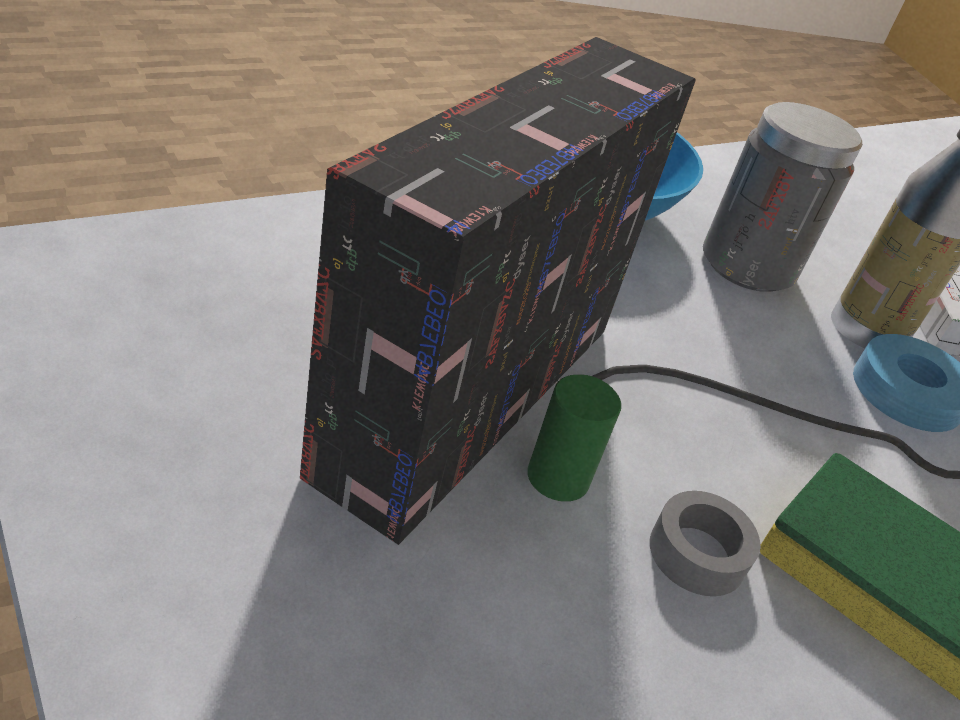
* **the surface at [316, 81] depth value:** 2794 millimetres
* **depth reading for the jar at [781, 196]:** 580 millimetres
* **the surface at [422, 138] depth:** 347 millimetres
